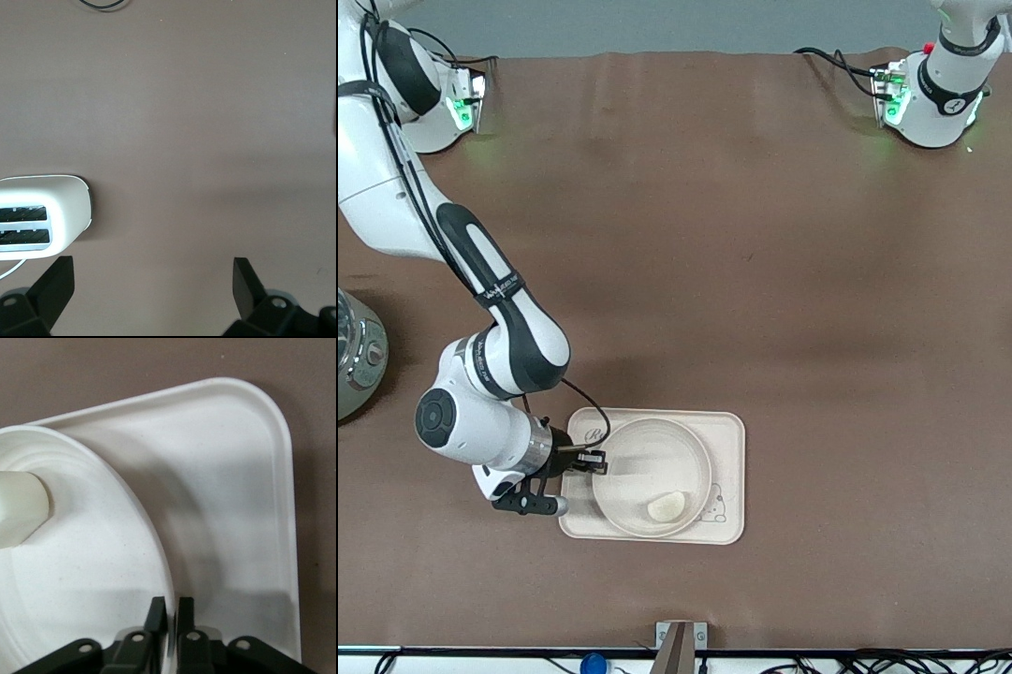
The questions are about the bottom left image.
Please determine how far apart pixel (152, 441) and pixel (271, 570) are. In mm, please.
approximately 90 mm
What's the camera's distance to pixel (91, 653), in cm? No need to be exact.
approximately 11 cm
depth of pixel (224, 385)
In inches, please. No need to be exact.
approximately 5 in
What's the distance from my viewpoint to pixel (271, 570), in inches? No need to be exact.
approximately 5 in
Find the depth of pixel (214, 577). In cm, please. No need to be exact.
approximately 15 cm
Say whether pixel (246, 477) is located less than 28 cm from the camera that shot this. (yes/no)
yes
